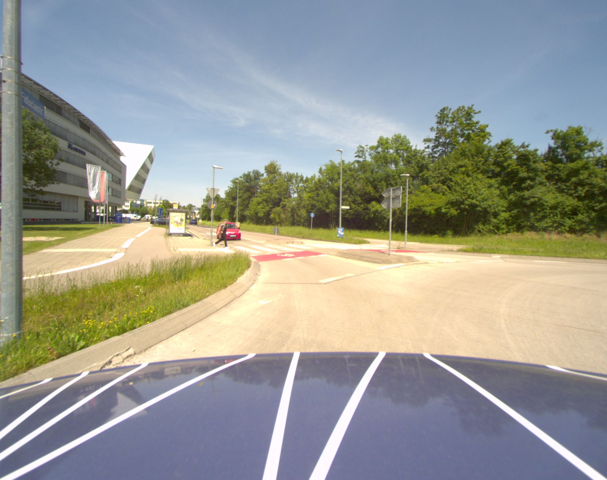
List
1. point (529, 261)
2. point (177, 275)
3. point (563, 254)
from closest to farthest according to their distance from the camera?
point (177, 275) → point (529, 261) → point (563, 254)

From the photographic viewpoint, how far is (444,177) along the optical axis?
91.5 feet

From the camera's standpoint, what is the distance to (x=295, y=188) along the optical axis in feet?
196

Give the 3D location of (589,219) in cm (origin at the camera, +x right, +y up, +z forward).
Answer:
(2334, 175, 2127)

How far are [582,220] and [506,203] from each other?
5072 millimetres

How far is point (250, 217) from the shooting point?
7559 cm

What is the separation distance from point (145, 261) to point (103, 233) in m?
17.0

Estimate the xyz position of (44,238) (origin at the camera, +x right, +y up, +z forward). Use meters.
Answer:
(-16.12, 0.10, 15.29)

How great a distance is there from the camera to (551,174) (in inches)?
920

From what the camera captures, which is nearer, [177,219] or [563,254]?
[563,254]

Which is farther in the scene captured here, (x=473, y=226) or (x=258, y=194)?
(x=258, y=194)

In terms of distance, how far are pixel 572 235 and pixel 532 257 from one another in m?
13.4

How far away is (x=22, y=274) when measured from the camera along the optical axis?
6.95m

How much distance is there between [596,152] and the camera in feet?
72.4

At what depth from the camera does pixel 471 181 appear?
2434cm

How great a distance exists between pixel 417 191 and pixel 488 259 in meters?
17.7

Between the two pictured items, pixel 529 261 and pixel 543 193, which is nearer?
pixel 529 261

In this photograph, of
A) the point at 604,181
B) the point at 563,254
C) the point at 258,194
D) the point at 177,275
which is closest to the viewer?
the point at 177,275

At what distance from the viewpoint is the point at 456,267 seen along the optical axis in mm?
10041

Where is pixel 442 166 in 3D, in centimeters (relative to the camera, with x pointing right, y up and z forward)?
(1613, 862, 2947)

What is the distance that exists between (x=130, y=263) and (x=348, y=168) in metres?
34.4

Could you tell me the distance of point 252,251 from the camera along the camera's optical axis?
14.8 m

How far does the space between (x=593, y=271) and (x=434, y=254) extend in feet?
21.1
